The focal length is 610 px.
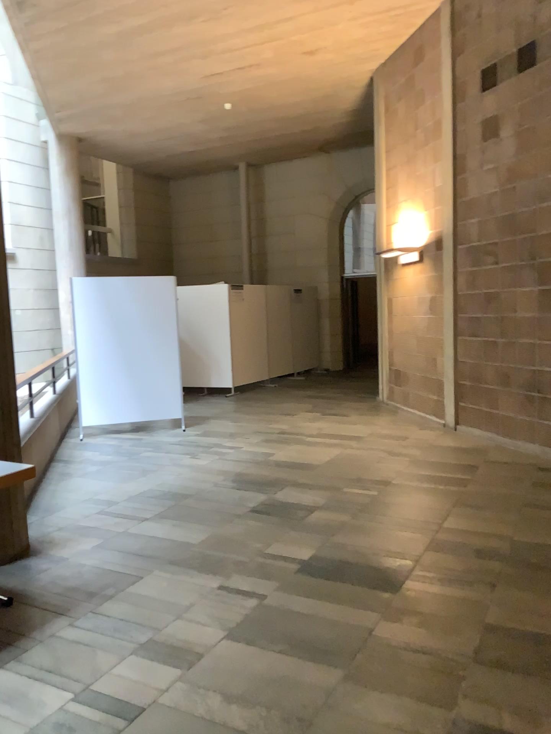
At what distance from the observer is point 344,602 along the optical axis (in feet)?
10.1

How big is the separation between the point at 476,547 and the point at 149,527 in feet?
7.02

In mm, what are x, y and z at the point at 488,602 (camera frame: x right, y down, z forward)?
(1055, 1186, 3047)

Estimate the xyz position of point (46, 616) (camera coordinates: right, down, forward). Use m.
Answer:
(-1.14, 1.25, 3.03)

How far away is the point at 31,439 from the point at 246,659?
2419mm

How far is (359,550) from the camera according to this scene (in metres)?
3.71

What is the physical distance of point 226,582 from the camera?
3.35m

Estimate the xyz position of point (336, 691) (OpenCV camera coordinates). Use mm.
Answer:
(232, 1278, 2389)

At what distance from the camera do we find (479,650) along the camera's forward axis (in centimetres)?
263

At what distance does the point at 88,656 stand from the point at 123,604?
0.46m

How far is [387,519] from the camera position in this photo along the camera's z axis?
422 centimetres

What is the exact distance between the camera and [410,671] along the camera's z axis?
2.51m

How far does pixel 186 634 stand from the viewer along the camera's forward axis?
283 centimetres

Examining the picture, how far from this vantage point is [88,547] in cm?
386

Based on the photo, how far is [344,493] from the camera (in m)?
4.78
